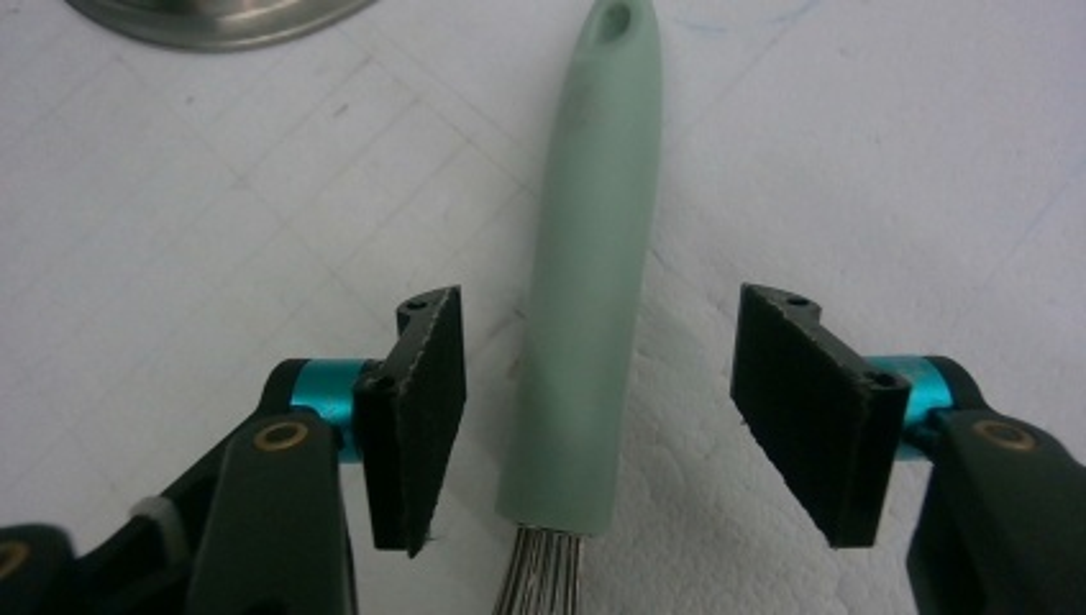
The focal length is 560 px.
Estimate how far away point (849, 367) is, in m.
0.07
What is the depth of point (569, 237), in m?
0.12
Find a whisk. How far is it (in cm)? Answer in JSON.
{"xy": [582, 295], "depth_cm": 11.4}
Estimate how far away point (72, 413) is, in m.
0.13
